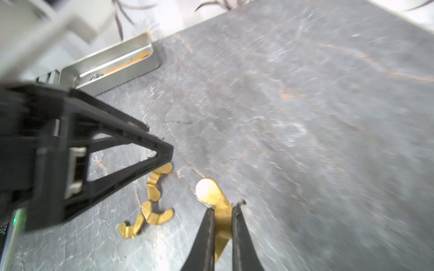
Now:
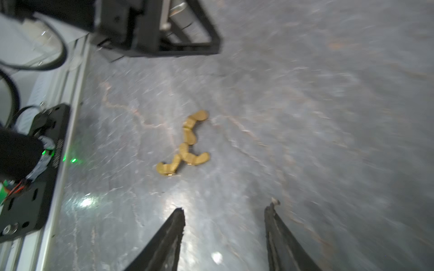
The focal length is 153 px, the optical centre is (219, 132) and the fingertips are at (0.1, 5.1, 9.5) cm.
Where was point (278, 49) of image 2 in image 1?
[239, 97]
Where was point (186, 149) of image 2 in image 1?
[150, 207]
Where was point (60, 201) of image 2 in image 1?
out of view
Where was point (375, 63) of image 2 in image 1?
[320, 113]
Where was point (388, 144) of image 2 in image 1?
[330, 194]
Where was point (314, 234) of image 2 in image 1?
out of view
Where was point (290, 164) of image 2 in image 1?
[249, 217]
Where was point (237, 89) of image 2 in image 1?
[202, 138]
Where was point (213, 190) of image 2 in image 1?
[176, 251]
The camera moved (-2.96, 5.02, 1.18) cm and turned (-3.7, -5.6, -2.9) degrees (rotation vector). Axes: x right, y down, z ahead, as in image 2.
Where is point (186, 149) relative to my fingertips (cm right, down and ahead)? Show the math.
Same point in image 1: (150, 207)
Lens distortion: small, but non-square pixels can throw off triangulation
Depth ≈ 18.7 cm
Right of the camera ≈ -4.1 cm
Down from the camera ≈ 1.9 cm
From the fingertips = (right, down, depth) − fingertips = (-4.1, 1.9, 18.7) − (0.1, 5.1, 9.5) = (-4.2, -3.2, 9.2) cm
Between the fingers? no
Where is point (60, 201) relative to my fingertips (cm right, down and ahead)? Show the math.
Same point in image 1: out of view, so can't triangulate
Depth ≈ 21.1 cm
Right of the camera ≈ -22.0 cm
Down from the camera ≈ 8.9 cm
From the fingertips = (right, down, depth) − fingertips = (-22.0, 8.9, 21.1) − (0.1, 5.1, 9.5) = (-22.1, 3.8, 11.6) cm
Between the fingers? no
